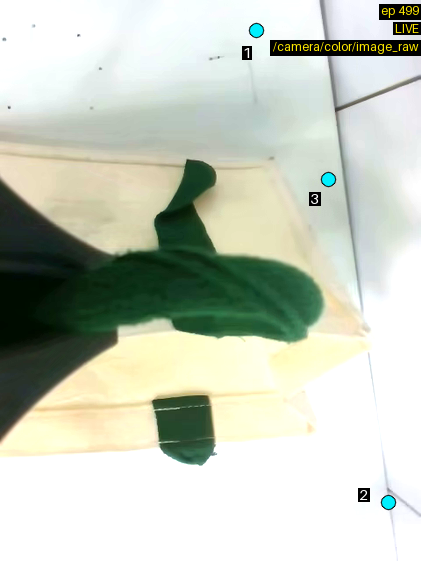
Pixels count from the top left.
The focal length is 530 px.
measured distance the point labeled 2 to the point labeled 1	475 millimeters
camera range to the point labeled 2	555 millimeters
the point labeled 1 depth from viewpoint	456 millimeters
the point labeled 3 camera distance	486 millimeters
